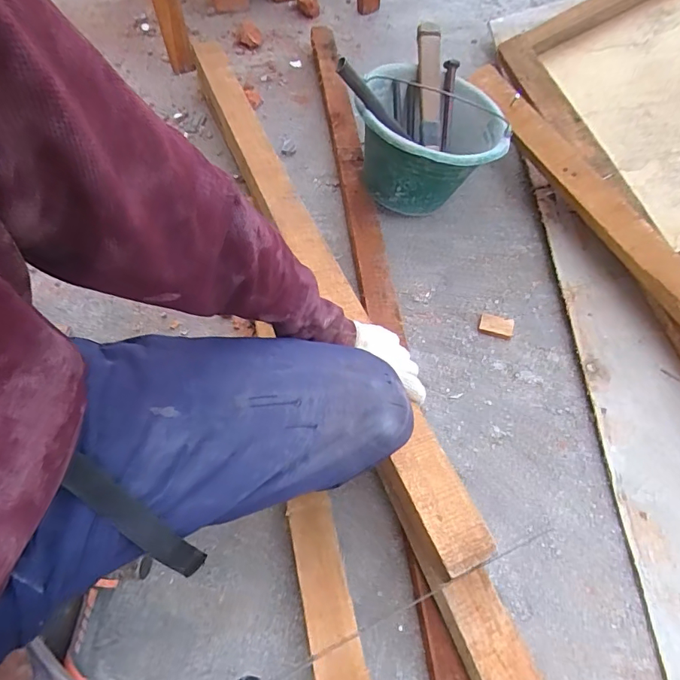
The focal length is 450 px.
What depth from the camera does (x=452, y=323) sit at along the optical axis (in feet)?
2.442

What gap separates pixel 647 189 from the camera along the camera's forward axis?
0.751 meters

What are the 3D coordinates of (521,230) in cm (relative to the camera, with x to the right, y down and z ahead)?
(33.9, -20.4, 83.2)

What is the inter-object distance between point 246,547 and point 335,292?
36.8 centimetres

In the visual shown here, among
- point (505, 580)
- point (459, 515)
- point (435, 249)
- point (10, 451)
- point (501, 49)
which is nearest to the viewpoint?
point (10, 451)

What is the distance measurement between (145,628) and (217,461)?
33.4 centimetres

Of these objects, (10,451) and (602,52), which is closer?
(10,451)

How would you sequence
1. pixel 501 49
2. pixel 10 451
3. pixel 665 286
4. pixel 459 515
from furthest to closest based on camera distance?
pixel 501 49 → pixel 665 286 → pixel 459 515 → pixel 10 451

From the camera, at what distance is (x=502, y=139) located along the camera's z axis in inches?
28.96

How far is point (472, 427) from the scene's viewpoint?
2.135 ft

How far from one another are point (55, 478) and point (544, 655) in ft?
1.801

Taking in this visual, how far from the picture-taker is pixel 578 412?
0.650 metres

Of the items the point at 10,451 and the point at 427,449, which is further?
the point at 427,449

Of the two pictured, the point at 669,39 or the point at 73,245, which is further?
the point at 669,39

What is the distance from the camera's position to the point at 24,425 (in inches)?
9.43

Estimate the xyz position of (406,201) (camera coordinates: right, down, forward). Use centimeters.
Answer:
(12.2, -25.3, 81.3)

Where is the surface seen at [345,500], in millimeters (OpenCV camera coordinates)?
(8, 220, 611)

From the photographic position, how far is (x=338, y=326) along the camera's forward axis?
0.523 meters

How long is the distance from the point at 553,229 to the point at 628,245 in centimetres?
15.1

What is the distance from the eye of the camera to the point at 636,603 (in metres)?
0.530

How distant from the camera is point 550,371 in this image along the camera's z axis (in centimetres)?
68.7

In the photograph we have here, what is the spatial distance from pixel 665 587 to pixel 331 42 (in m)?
1.227

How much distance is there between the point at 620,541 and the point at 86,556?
23.68 inches
